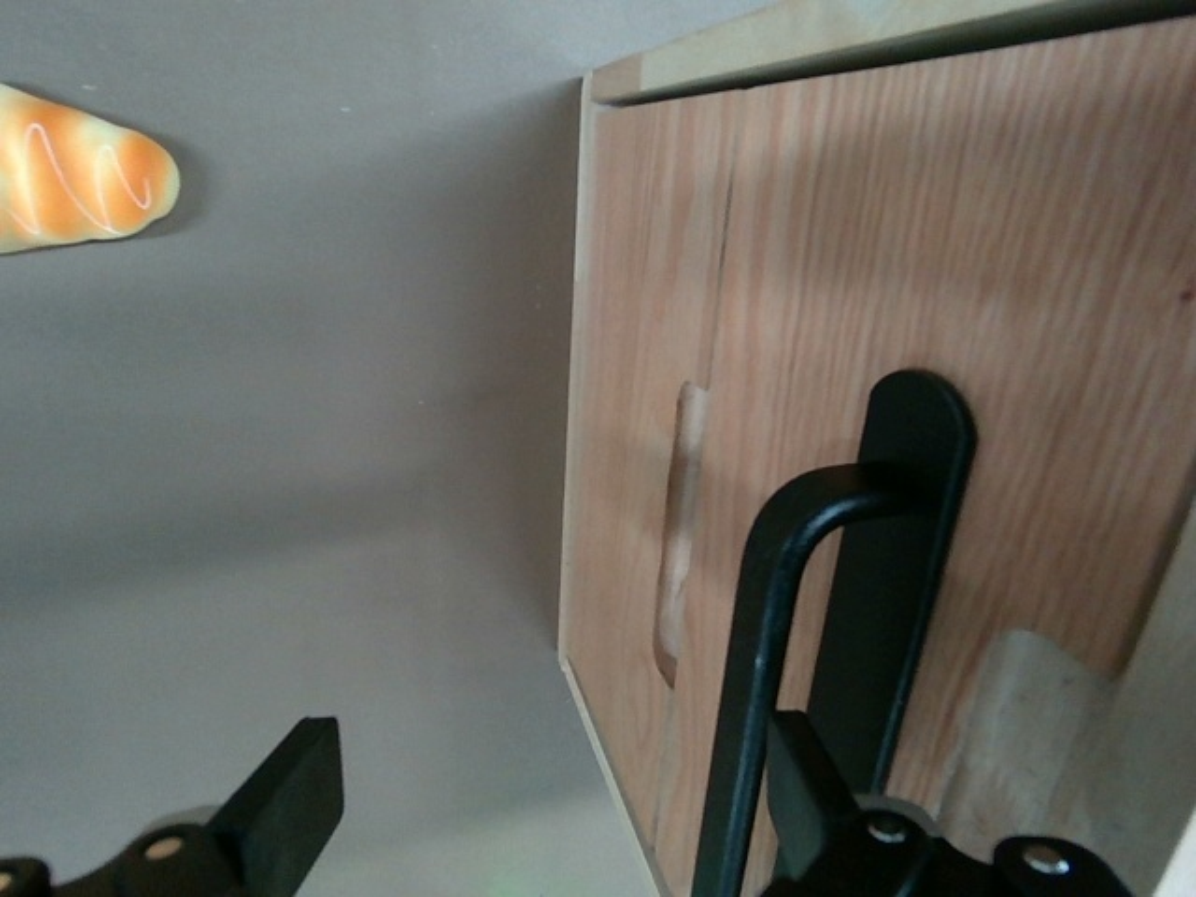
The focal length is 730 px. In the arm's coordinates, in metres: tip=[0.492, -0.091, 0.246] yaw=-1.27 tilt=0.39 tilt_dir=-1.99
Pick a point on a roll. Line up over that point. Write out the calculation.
Roll: at (73, 165)
Going straight down, the gripper lands at: (439, 380)
Error right in the picture ~ -0.129 m
Error up in the picture ~ 0.107 m
Picture right, in the arm's axes = (cos(yaw), sin(yaw)) = (cos(-1.27), sin(-1.27)) = (0.296, -0.955)
Picture up, in the arm's axes = (-sin(yaw), cos(yaw)) = (0.955, 0.296)
Move = error right * picture right + error up * picture up = -0.129 * (0.296, -0.955) + 0.107 * (0.955, 0.296) = (0.064, 0.155) m
Goal = tip + move = (0.492, -0.091) + (0.064, 0.155) = (0.556, 0.064) m
Distance to move = sqrt(0.064**2 + 0.155**2) = 0.168 m
Lined up before moving (within 0.02 m)? 0.168 >= 0.02, so no
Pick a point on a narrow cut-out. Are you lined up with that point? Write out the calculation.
Narrow cut-out: at (683, 524)
Going straight down, the gripper lands at: (439, 380)
Error right in the picture ~ 0.071 m
Error up in the picture ~ -0.016 m
Picture right, in the arm's axes = (cos(yaw), sin(yaw)) = (cos(-1.27), sin(-1.27)) = (0.296, -0.955)
Picture up, in the arm's axes = (-sin(yaw), cos(yaw)) = (0.955, 0.296)
Move = error right * picture right + error up * picture up = 0.071 * (0.296, -0.955) + (-0.016) * (0.955, 0.296) = (0.006, -0.073) m
Goal = tip + move = (0.492, -0.091) + (0.006, -0.073) = (0.498, -0.164) m
Distance to move = sqrt(0.006**2 + (-0.073)**2) = 0.073 m
Lined up (within 0.02 m)? 0.073 >= 0.02, so no
